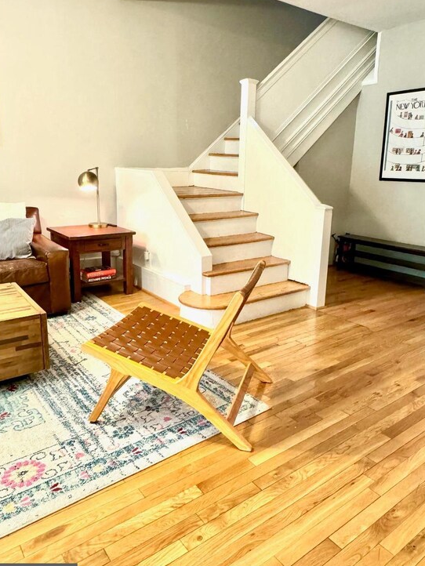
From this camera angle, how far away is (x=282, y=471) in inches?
69.1

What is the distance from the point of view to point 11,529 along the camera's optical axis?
146 centimetres

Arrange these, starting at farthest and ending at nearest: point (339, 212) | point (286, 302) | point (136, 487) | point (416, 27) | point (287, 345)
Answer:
point (339, 212) → point (416, 27) → point (286, 302) → point (287, 345) → point (136, 487)

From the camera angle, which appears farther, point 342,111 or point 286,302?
point 342,111

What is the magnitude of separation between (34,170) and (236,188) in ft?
6.40

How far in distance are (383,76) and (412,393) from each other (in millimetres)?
3850

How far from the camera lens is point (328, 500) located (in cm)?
161

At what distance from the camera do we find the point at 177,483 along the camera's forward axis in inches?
66.5

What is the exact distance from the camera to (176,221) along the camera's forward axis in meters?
3.46

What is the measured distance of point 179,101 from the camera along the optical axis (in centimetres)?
450

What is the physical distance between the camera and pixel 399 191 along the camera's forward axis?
4.70 metres

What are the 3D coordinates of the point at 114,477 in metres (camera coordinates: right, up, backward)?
(-0.39, -0.77, -1.71)

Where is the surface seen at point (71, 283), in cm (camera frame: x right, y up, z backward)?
(-124, 0, -369)

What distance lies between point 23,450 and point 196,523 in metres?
0.84

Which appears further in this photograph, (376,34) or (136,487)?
(376,34)

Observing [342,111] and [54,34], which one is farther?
[342,111]

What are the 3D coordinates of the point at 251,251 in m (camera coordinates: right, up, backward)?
(0.36, 0.30, -3.88)

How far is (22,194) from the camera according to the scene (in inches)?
151

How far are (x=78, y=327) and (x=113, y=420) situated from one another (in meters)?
1.24

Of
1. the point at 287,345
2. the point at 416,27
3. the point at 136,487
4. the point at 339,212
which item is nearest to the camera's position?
the point at 136,487

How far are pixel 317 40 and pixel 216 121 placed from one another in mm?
1397

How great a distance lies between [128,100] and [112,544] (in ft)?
12.8

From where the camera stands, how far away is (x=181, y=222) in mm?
3408
